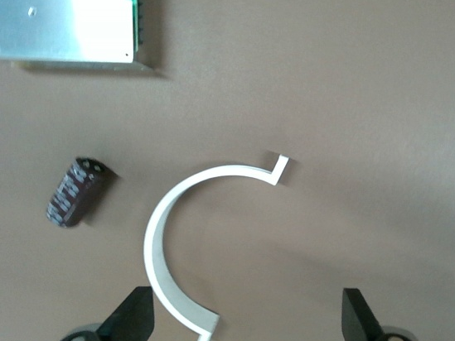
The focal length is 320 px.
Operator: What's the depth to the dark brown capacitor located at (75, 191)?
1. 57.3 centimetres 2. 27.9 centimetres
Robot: 2
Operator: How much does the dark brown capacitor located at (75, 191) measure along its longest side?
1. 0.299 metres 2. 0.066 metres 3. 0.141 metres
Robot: 2
